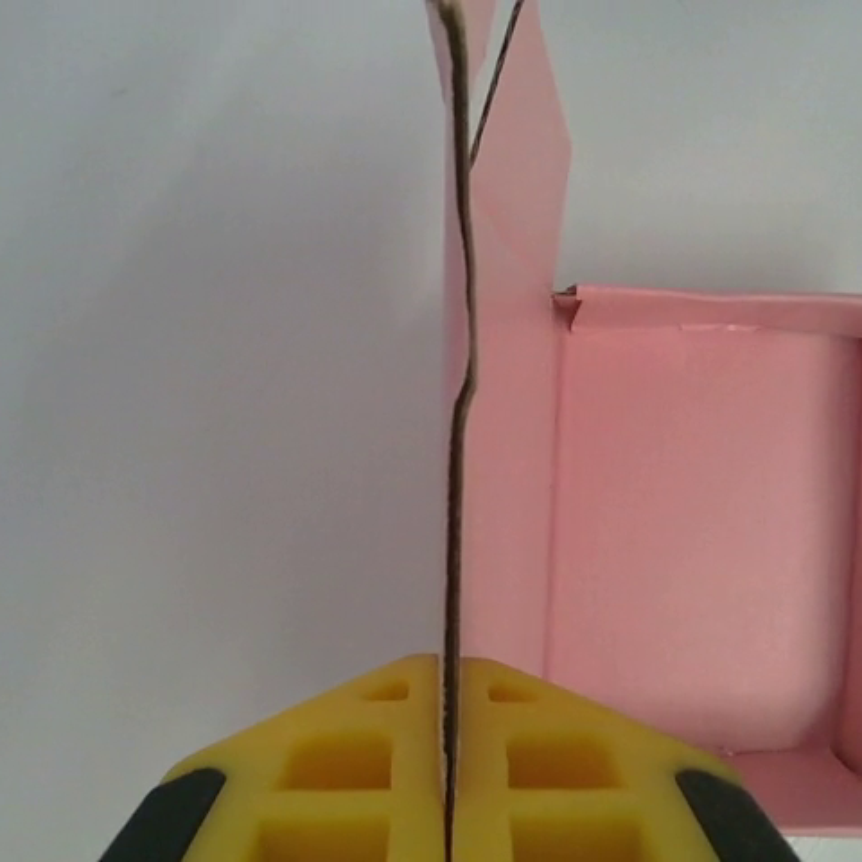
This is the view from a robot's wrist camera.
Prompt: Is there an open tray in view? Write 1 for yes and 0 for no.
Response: 1

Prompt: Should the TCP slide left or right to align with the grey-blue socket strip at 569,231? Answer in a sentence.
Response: This image doesn't seem to have a grey-blue socket strip in it.

